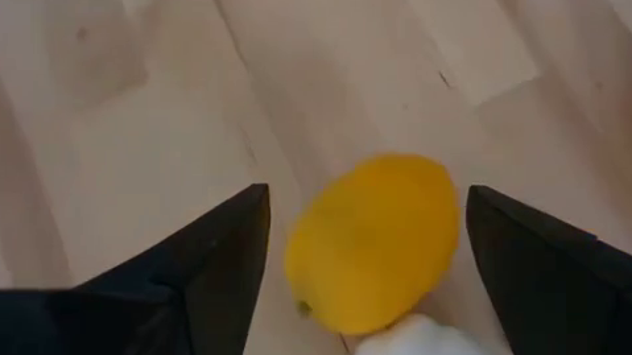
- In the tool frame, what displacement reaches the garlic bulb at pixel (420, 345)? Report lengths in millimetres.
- 19 mm to the right, 66 mm down, 18 mm forward.
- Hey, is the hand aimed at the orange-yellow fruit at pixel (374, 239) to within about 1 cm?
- No.
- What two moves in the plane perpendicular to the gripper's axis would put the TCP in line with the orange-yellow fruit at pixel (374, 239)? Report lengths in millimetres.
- 2 mm to the right, 28 mm down.
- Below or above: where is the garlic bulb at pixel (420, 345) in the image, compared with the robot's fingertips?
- Below.
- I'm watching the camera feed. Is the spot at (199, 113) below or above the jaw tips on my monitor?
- Above.
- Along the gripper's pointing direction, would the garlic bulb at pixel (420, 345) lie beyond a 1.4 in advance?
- No.
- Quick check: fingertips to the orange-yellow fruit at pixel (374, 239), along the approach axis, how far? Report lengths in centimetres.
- 2.8 cm.
